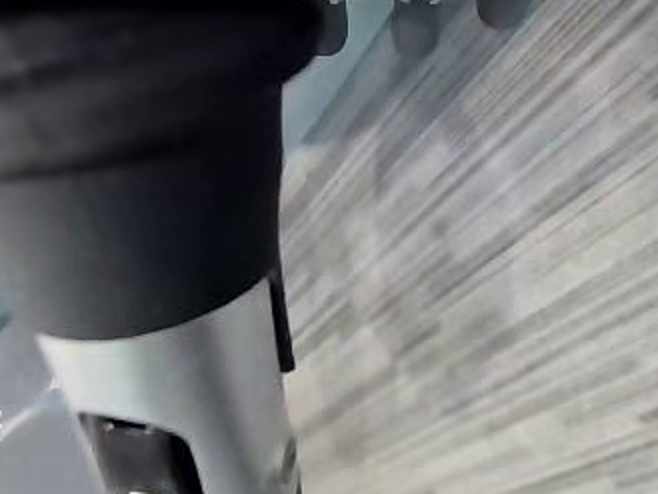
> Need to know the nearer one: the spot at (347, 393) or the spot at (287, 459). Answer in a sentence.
Measured from the camera, the closer of the spot at (347, 393) and the spot at (287, 459) is the spot at (287, 459).
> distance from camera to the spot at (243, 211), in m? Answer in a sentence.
From the lens, the spot at (243, 211) is about 0.07 metres away.
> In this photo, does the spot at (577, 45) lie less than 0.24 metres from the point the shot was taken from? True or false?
false
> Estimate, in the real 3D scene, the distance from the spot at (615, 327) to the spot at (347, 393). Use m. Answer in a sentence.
The spot at (615, 327) and the spot at (347, 393) sit about 0.49 metres from each other.
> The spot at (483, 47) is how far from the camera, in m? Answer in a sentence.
The picture puts the spot at (483, 47) at a depth of 0.66 metres.
